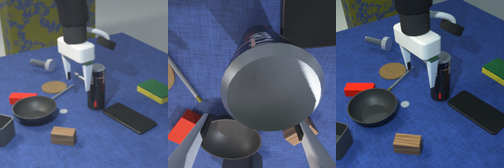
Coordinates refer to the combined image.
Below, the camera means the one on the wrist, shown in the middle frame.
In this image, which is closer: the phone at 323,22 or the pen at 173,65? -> the phone
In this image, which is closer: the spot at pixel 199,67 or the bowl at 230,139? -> the spot at pixel 199,67
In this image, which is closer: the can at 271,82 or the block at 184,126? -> the can
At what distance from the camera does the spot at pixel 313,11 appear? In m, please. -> 0.145 m
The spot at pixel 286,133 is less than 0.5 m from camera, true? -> yes
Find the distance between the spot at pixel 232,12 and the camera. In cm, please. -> 15.3 cm
